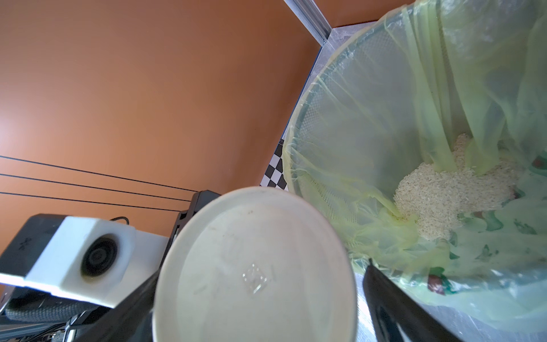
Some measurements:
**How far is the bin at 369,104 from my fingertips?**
About 0.255 metres.

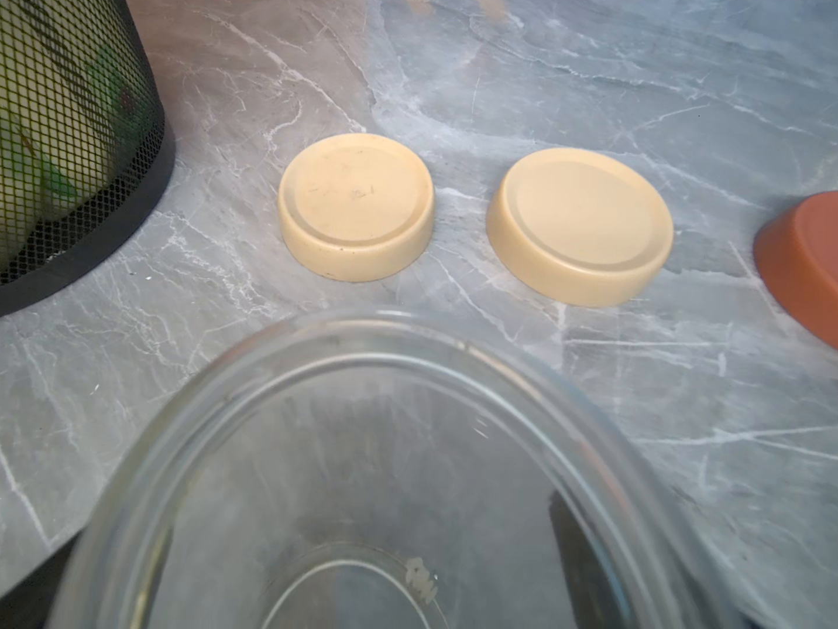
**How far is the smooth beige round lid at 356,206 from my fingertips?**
About 0.132 metres.

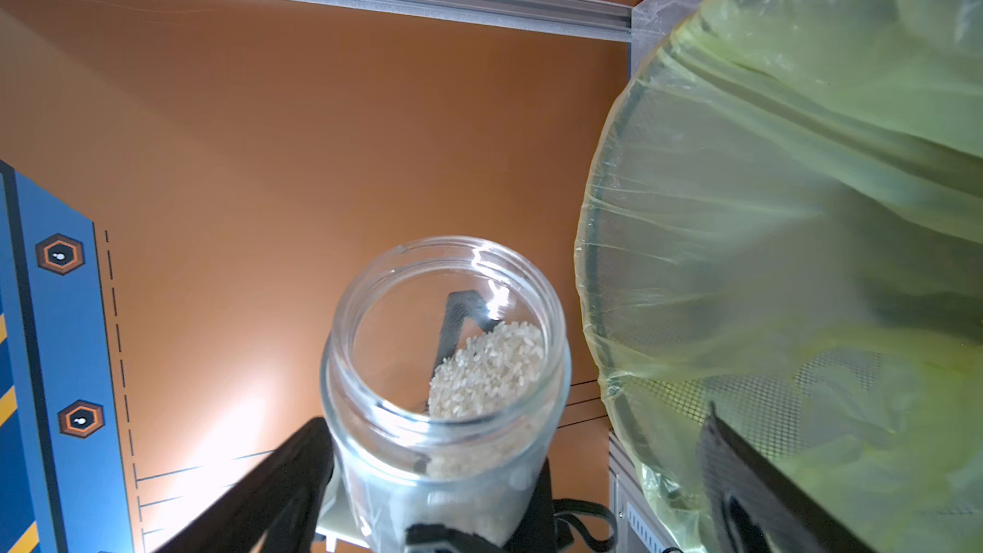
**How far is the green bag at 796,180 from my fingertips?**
About 0.238 metres.

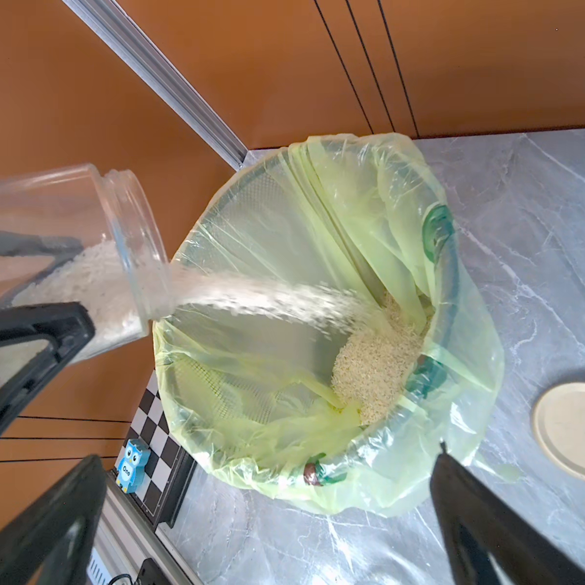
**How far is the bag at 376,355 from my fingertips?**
About 0.337 metres.

